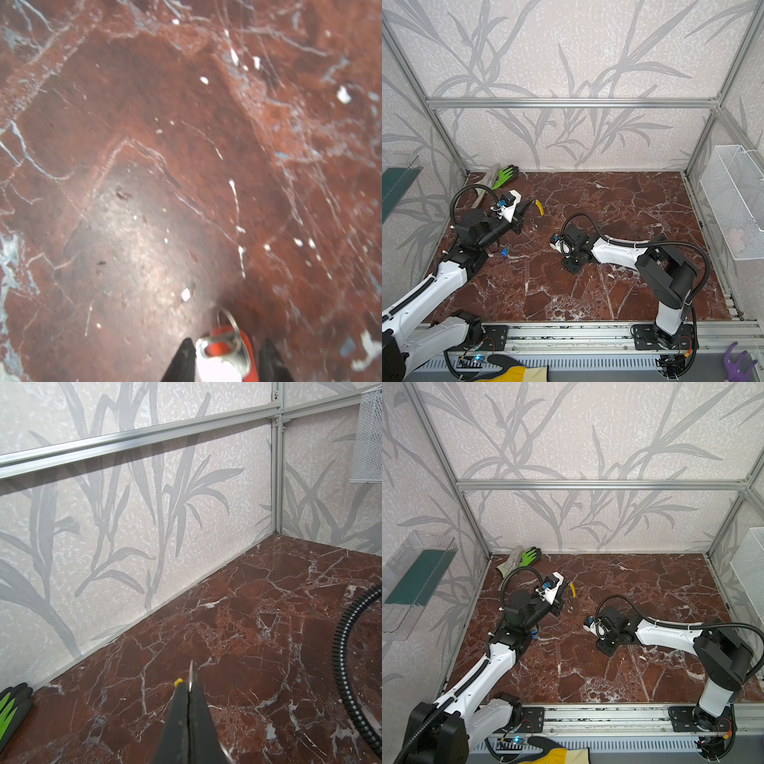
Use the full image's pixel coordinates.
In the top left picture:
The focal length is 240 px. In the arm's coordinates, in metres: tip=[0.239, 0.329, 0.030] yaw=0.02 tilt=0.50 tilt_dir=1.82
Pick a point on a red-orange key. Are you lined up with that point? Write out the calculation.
Red-orange key: at (231, 362)
Spot straight below the gripper: (225, 330)
Error right in the picture ≈ 0.003 m
Error up in the picture ≈ -0.012 m
Picture right, in the arm's axes = (cos(yaw), sin(yaw)) = (cos(0.02), sin(0.02)) = (1.000, 0.020)
Picture up, in the arm's axes = (-sin(yaw), cos(yaw)) = (-0.020, 1.000)
Move = error right × picture right + error up × picture up = 0.003 × (1.000, 0.020) + (-0.012) × (-0.020, 1.000) = (0.003, -0.012) m
Target = tip + move = (0.239, 0.329) + (0.003, -0.012) = (0.242, 0.317) m
Length of the move = √(0.003² + (-0.012)²) = 0.012 m
Lined up (within 0.02 m)? 0.012 < 0.02, so yes
